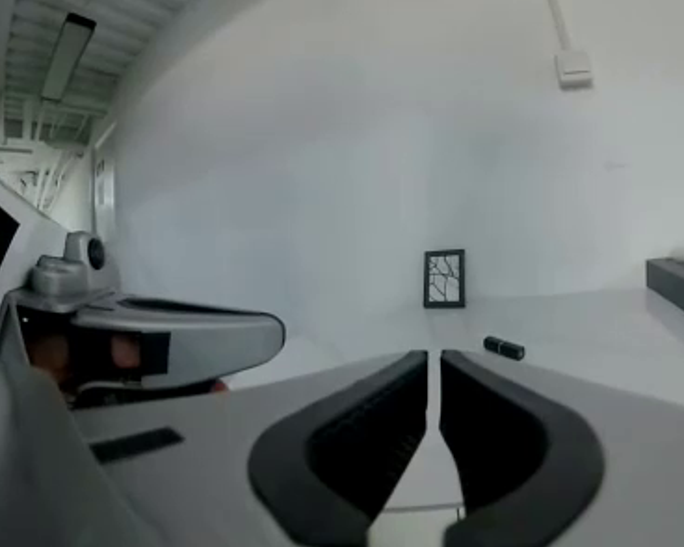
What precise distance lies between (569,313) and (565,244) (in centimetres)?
18.7

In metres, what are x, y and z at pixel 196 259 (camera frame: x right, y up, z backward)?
(-0.725, 0.048, -1.414)

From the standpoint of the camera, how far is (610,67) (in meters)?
0.351

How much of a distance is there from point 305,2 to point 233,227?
95.2cm

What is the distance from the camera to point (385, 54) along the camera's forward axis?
26.91 inches

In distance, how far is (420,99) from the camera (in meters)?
0.657

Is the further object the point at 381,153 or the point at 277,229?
the point at 277,229

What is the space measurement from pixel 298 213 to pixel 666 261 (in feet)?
3.543

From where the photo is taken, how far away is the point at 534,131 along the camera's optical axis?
0.512 meters

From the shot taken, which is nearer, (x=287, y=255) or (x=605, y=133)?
(x=605, y=133)

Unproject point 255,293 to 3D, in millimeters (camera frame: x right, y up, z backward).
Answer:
(-346, -82, -1181)

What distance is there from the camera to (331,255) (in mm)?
927

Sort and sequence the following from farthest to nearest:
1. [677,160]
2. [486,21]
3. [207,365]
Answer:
[486,21] → [677,160] → [207,365]

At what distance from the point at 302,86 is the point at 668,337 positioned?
1.199 metres

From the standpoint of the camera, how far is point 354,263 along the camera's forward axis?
885 mm

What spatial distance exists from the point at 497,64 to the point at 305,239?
0.803 meters

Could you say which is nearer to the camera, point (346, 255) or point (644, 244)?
point (644, 244)

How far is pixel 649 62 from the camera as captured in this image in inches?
11.11

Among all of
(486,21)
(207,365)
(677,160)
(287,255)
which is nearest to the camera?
(207,365)

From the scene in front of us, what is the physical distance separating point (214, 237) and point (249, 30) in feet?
3.063

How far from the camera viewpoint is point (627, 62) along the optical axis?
319 millimetres

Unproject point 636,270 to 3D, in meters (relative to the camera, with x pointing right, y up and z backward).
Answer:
(0.691, -0.036, -0.444)

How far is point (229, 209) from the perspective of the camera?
1190mm
